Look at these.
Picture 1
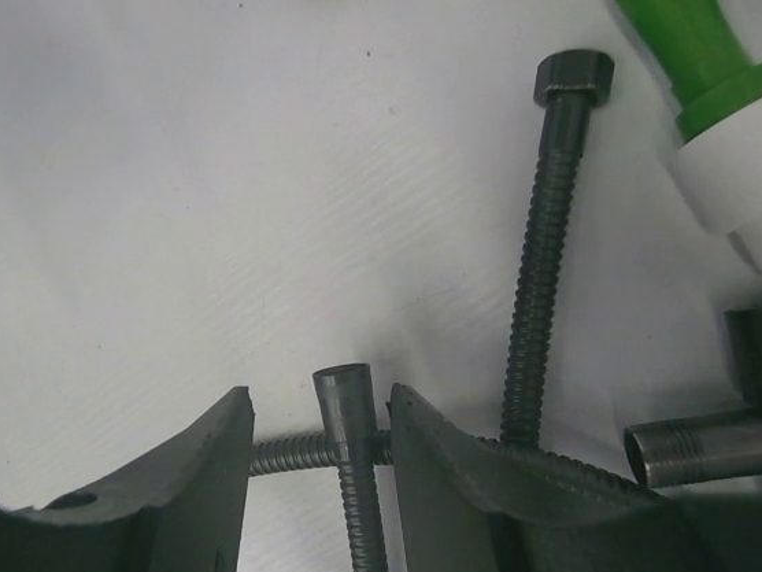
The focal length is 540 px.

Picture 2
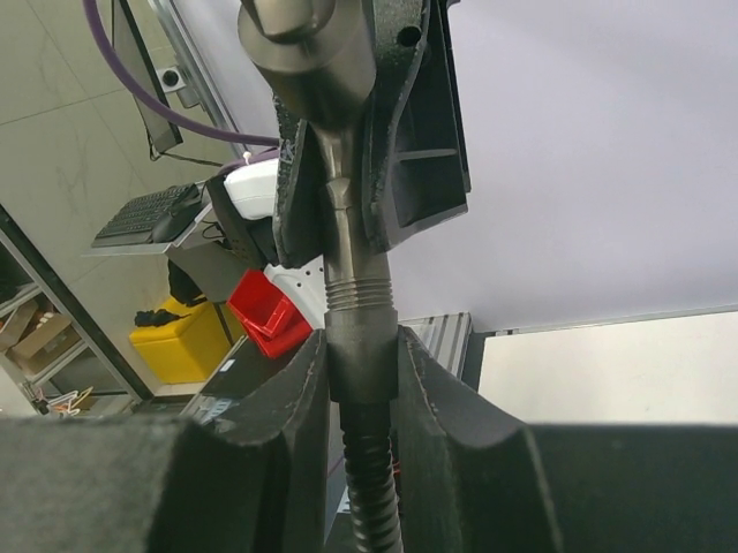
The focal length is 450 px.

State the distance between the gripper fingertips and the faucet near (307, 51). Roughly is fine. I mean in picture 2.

Around 87 mm, I'd say.

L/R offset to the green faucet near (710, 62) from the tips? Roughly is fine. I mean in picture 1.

It comes to 111 mm right.

